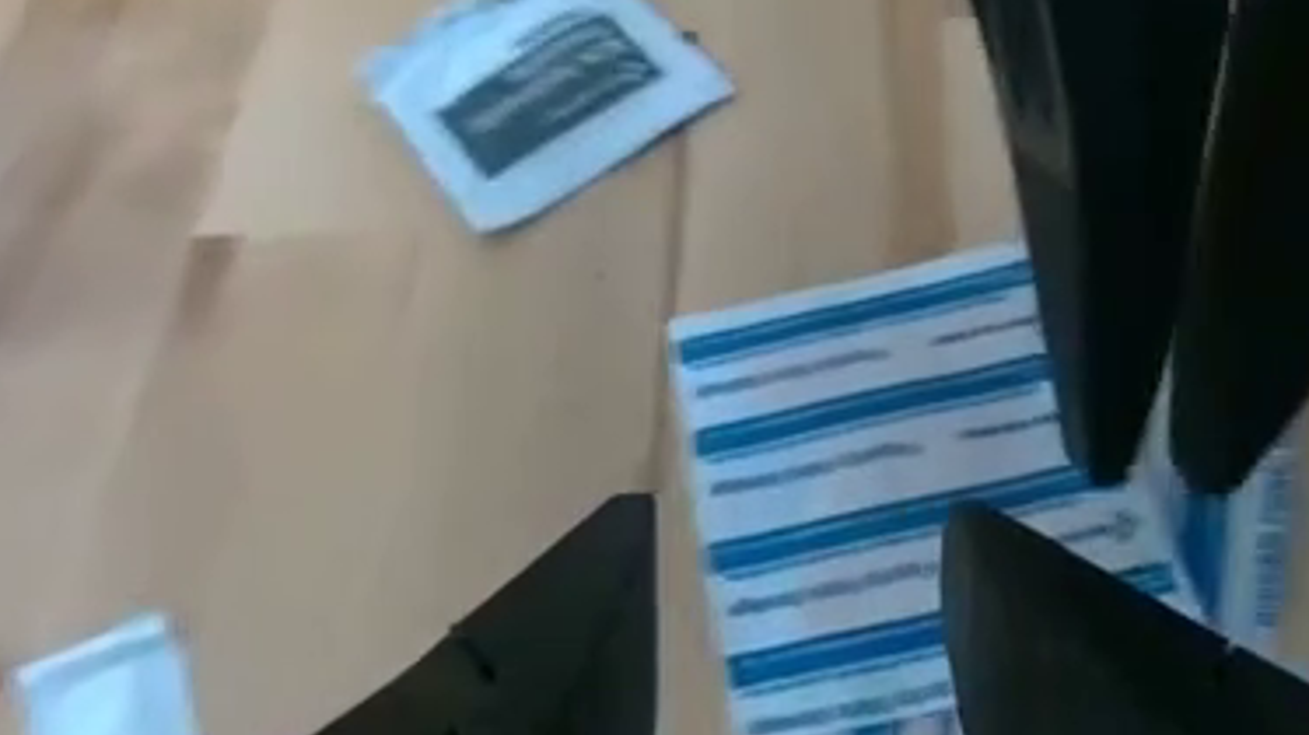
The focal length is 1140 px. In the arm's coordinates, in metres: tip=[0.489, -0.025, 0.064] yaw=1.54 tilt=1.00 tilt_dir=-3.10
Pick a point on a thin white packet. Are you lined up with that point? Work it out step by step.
Thin white packet: pixel (110, 687)
Going straight down, the gripper lands at: (821, 700)
Offset right in the image ≈ -0.097 m
Offset up in the image ≈ 0.005 m
Image right, in the arm's axes = (cos(yaw), sin(yaw)) = (cos(1.54), sin(1.54)) = (0.031, 1.000)
Image up, in the arm's axes = (-sin(yaw), cos(yaw)) = (-1.000, 0.031)
Move = offset right · image right + offset up · image up = -0.097 · (0.031, 1.000) + 0.005 · (-1.000, 0.031) = (-0.008, -0.097) m
Target = tip + move = (0.489, -0.025) + (-0.008, -0.097) = (0.481, -0.122) m
Distance to move = √((-0.008)² + (-0.097)²) = 0.097 m
Lined up (within 0.02 m)? 0.097 ≥ 0.02, so no
